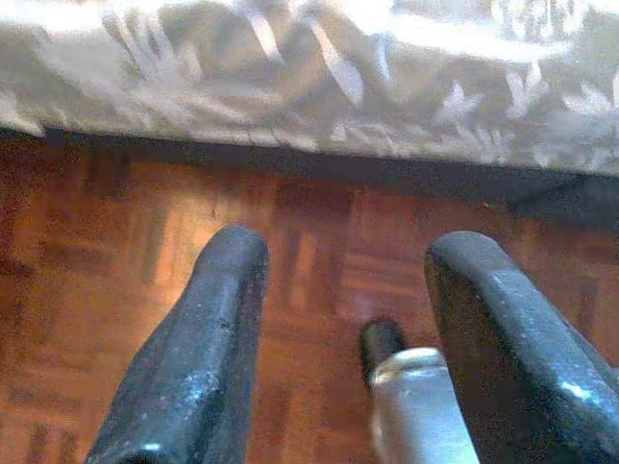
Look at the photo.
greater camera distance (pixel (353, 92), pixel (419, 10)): Pixel (353, 92)
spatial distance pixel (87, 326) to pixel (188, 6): 0.61 metres
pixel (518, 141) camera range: 0.35 metres
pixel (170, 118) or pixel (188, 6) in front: Pixel (188, 6)
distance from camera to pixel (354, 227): 0.70 metres
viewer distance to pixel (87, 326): 0.71 metres
